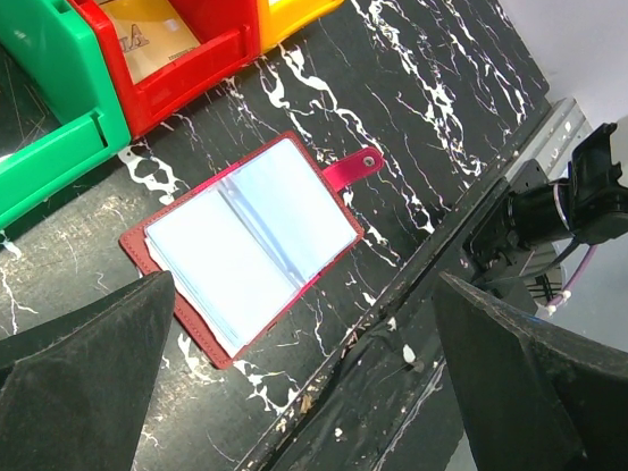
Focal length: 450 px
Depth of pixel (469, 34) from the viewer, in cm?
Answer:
54.9 centimeters.
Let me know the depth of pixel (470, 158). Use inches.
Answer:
19.1 inches.
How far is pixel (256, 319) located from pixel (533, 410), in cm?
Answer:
22.3 centimeters.
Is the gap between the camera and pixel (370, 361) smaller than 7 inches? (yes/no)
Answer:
No.
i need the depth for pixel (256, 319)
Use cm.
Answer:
29.2 centimeters.
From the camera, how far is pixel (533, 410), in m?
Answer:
0.086 meters.
